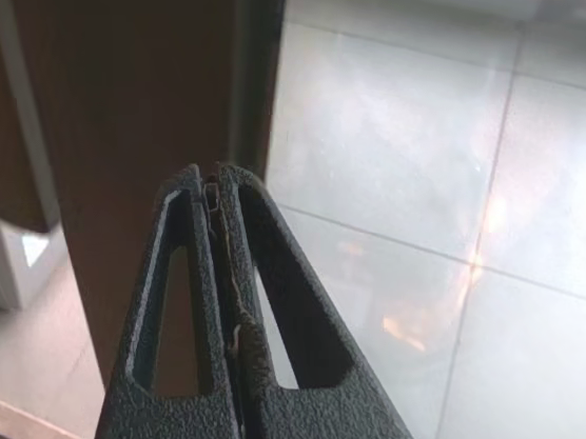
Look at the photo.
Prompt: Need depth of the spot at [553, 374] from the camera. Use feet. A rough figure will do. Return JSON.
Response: {"result_ft": 4}

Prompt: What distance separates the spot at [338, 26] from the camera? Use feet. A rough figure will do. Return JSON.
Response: {"result_ft": 6}

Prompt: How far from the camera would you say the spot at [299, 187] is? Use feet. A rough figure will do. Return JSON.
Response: {"result_ft": 5}

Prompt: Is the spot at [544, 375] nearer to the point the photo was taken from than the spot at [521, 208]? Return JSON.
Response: {"result": true}

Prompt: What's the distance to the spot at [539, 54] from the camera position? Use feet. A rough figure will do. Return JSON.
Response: {"result_ft": 6}

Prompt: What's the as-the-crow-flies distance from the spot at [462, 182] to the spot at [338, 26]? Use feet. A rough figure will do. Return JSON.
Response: {"result_ft": 2}

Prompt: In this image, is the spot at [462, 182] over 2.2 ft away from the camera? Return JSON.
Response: {"result": true}

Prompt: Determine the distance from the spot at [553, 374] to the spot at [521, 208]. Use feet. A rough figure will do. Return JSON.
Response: {"result_ft": 1}

